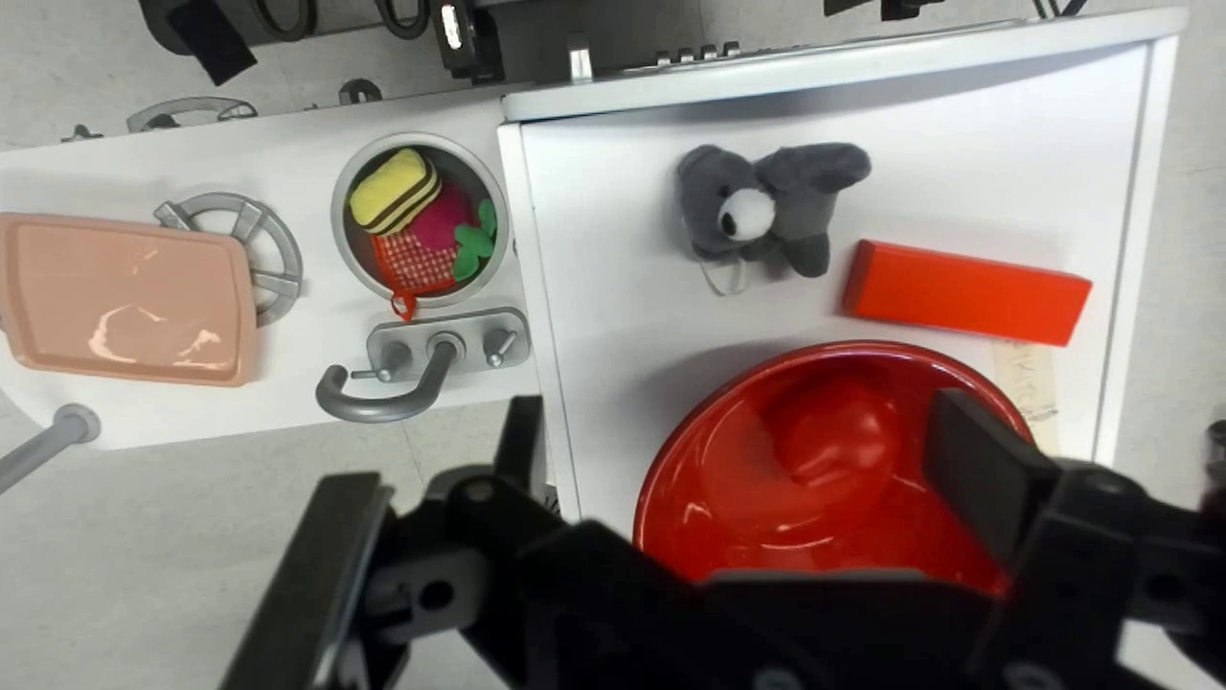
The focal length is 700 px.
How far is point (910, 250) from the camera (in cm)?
27.8
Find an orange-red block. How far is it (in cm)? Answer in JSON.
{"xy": [967, 293], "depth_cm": 27.9}
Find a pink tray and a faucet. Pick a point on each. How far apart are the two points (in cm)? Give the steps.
Pink tray: at (125, 296), depth ~ 63.4 cm
Faucet: at (432, 374), depth ~ 60.0 cm
Difference across the image ~ 29.3 cm
Depth difference = 63.4 - 60.0 = 3.4 cm
Straight-line distance = sqrt(difference across the image**2 + depth difference**2) = sqrt(29.3**2 + 3.4**2) = 29.5 cm
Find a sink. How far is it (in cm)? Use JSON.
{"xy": [341, 216], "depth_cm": 64.0}
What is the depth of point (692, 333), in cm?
29.6
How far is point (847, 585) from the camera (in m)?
0.095
